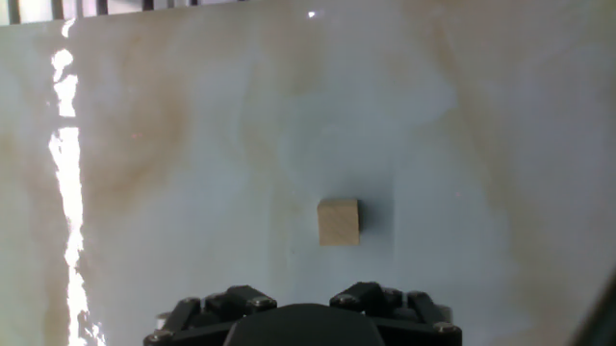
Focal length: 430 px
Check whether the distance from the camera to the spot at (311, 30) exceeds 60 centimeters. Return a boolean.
False

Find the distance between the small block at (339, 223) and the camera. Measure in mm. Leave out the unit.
327

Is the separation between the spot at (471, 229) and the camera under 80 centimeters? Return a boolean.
True

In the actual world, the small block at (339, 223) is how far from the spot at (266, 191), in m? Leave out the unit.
0.071

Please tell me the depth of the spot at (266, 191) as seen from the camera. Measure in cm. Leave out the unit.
36.0

